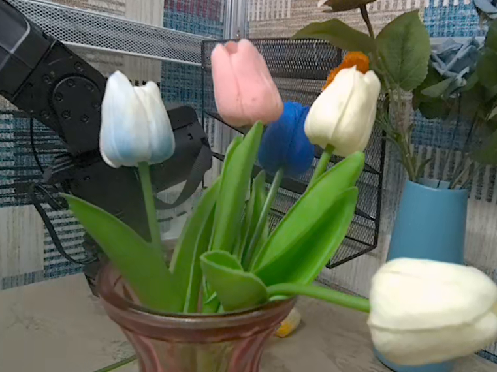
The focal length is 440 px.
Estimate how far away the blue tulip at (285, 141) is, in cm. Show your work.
True span ≈ 4.1 cm
Edge pixels: (285, 171), (287, 101)
Apparent span = √((287 − 285)² + (171 − 101)²) = 70 px
Distance from the camera = focal length × true span / apparent span = 440 × 4.1 / 70 = 25.8 cm
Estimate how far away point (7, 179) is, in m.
0.701
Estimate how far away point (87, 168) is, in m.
0.355
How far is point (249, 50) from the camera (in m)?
0.232
